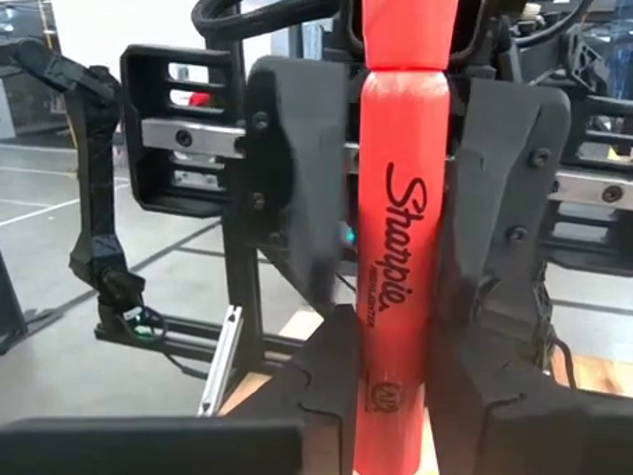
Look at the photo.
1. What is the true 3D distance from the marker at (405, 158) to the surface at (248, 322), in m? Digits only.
0.589
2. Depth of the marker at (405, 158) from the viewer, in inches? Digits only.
3.2
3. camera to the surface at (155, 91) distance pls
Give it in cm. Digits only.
16.2
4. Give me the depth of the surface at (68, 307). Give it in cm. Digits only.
256.0
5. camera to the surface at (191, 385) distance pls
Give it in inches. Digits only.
74.7
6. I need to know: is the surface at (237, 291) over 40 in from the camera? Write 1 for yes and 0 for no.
0
